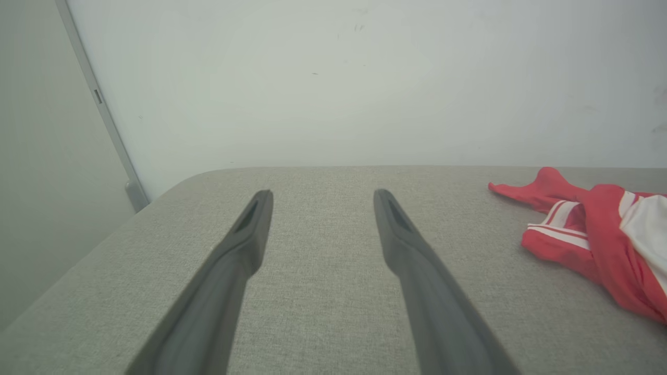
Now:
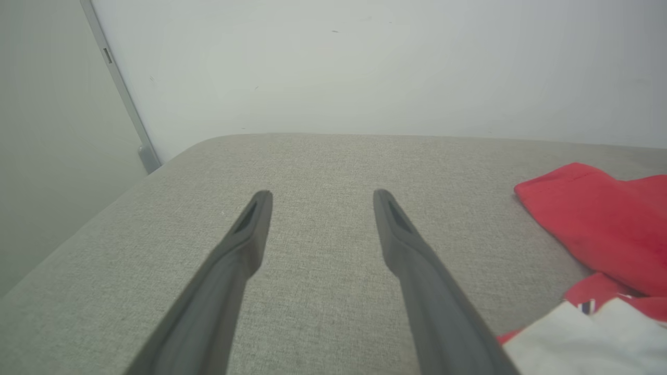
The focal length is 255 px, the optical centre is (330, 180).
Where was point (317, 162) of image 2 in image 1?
[301, 195]
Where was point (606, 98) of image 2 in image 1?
[563, 123]
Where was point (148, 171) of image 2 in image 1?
[136, 208]
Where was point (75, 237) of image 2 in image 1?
[66, 277]
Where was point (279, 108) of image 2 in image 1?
[264, 142]
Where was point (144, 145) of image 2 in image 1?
[131, 181]
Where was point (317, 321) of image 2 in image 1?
[301, 346]
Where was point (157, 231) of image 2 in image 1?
[148, 269]
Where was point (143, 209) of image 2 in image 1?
[134, 247]
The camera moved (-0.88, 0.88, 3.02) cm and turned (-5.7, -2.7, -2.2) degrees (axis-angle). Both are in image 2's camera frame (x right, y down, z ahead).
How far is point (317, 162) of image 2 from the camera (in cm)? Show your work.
In image 1: (301, 195)
Lens distortion: small
Without the rotation = (301, 195) rotated by (5.7, 2.7, 2.2) degrees = (313, 169)
Parallax in y = 169 − 162 = 7 px, too small to triangulate
Depth ≈ 38.0 cm
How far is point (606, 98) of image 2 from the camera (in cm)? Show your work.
In image 1: (563, 123)
Lens distortion: too large to triangulate
Depth ≈ 53.0 cm
